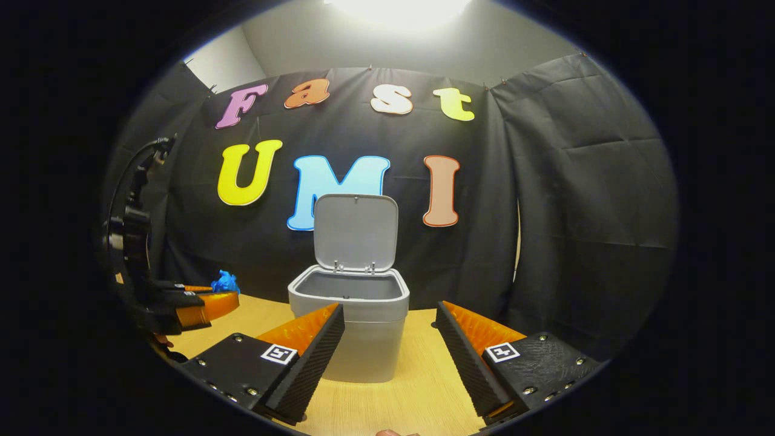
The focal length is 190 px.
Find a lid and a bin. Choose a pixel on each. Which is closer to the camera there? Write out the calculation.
Lid: at (355, 232), depth ≈ 42.9 cm
Bin: at (351, 327), depth ≈ 24.7 cm
Compare the depths: 24.7 < 42.9
Closer to the camera: bin
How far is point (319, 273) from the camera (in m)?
0.415
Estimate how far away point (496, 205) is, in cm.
69.5
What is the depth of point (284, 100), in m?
0.605
